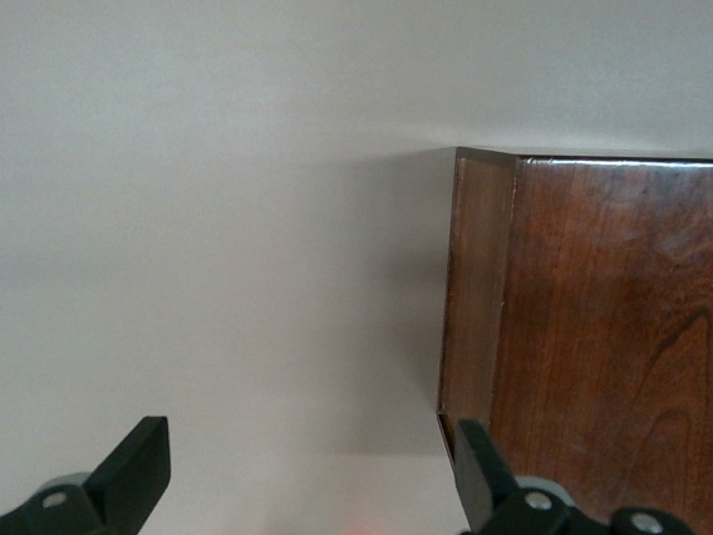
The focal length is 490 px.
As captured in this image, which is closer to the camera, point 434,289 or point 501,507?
point 501,507

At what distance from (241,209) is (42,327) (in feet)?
1.029

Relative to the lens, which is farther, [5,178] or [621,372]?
[5,178]

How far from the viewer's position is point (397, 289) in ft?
2.019

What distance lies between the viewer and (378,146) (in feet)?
1.869

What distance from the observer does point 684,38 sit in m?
0.535

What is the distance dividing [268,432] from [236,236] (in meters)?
0.275

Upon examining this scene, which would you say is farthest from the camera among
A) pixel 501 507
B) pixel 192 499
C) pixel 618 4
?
pixel 192 499

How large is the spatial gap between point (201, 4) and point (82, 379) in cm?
49.8

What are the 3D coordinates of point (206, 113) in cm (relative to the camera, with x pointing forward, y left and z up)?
(54.8, 17.2, 17.6)

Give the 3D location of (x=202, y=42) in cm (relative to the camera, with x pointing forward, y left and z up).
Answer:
(53.1, 17.2, 25.1)

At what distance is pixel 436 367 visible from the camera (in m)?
0.646

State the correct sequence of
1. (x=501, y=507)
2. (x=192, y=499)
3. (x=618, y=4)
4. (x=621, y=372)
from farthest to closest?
(x=192, y=499) > (x=618, y=4) > (x=621, y=372) > (x=501, y=507)

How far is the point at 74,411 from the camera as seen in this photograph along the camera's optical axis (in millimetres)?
655

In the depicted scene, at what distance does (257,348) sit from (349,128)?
0.302 meters

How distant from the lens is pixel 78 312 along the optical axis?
2.025 feet

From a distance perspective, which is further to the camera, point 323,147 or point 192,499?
point 192,499

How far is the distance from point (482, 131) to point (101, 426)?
2.079ft

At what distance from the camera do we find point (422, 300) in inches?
24.47

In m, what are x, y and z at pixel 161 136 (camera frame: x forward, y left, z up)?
(0.554, 0.227, 0.152)

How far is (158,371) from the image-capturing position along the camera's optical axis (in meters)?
0.641

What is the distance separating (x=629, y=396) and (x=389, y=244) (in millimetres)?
303

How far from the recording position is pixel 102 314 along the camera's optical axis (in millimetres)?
619
